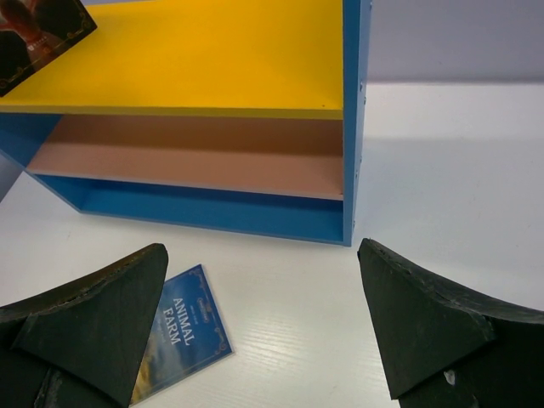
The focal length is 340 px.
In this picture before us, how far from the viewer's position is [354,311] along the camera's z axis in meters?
0.452

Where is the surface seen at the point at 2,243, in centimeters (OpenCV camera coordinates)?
(-50.8, 7.0, 62.3)

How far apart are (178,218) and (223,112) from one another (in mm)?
306

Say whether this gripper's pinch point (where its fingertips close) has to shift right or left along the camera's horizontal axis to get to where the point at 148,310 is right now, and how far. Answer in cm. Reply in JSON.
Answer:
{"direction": "left", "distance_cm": 4.2}

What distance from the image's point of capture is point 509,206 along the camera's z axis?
48.9cm

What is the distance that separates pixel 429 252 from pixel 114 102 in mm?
442

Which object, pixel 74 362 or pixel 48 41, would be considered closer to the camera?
pixel 74 362

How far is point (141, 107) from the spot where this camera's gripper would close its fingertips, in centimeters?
24.9

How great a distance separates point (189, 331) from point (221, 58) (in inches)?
14.01

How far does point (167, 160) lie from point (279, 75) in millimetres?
224

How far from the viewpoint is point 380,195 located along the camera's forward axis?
53.6 centimetres

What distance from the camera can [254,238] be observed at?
537 mm

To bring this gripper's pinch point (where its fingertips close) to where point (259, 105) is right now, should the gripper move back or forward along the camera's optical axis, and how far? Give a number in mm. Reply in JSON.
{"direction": "forward", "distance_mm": 146}

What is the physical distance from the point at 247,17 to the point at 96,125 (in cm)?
31.4

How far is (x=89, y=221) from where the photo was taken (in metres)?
0.613

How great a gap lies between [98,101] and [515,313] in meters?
0.384

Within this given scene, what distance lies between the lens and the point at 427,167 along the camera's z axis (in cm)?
54.9

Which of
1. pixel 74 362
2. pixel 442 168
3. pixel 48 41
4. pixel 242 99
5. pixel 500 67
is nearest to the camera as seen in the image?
pixel 74 362

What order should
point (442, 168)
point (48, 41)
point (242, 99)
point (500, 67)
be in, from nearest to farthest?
point (242, 99) → point (48, 41) → point (442, 168) → point (500, 67)

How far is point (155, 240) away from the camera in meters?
0.566

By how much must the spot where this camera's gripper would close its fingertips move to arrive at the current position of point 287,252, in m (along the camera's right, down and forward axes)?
(0.027, 0.052, 0.365)

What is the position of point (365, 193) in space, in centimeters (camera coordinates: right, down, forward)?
(14.9, -2.1, 54.3)

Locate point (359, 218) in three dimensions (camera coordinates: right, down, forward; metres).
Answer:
(0.134, 0.019, 0.522)

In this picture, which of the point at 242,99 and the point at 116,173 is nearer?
the point at 242,99

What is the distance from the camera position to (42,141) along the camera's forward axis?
21.04 inches

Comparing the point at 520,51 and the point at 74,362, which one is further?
the point at 520,51

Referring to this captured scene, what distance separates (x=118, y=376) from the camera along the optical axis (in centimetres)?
10.3
